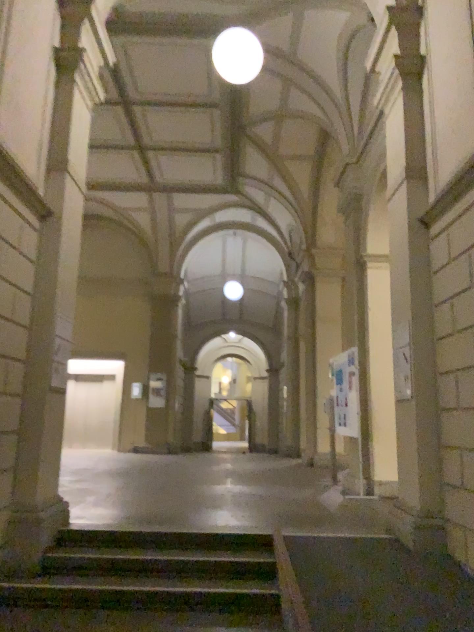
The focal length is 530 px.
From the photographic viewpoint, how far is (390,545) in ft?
13.1

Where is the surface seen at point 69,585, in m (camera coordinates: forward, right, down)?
(3.80, -1.20, 1.99)

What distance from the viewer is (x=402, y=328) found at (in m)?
4.80

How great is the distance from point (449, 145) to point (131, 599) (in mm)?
4254

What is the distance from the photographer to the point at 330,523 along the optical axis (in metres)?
4.47

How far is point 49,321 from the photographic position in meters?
4.45

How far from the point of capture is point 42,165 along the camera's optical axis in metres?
4.66

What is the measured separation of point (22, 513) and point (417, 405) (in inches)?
129

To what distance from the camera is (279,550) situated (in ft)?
12.6

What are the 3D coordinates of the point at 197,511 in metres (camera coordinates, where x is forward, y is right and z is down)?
(4.93, -0.36, 1.88)

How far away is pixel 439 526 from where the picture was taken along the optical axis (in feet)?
13.4

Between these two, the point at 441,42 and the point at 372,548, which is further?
the point at 441,42

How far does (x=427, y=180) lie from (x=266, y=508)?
3280 millimetres

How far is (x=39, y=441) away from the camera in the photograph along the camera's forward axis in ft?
14.0

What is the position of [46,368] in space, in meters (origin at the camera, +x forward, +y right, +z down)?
(4.39, -1.57, 0.49)

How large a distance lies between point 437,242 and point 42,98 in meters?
3.58

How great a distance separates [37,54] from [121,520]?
4043 mm

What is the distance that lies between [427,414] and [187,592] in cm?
232

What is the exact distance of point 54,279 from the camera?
4562 mm
